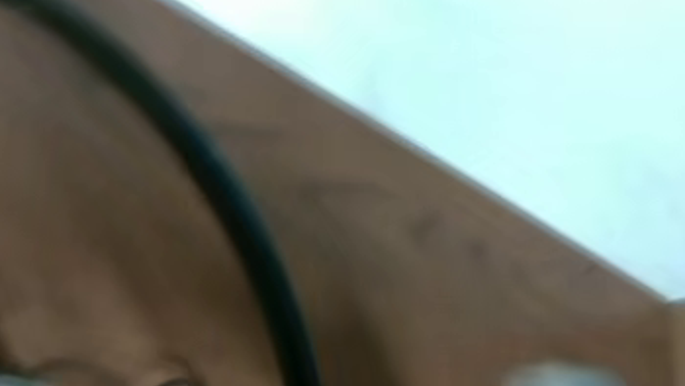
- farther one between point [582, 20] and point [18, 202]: Point [582, 20]
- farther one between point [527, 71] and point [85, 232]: Point [527, 71]
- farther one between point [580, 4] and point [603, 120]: Point [603, 120]
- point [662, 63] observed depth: 53 centimetres
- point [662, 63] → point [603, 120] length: 8 centimetres
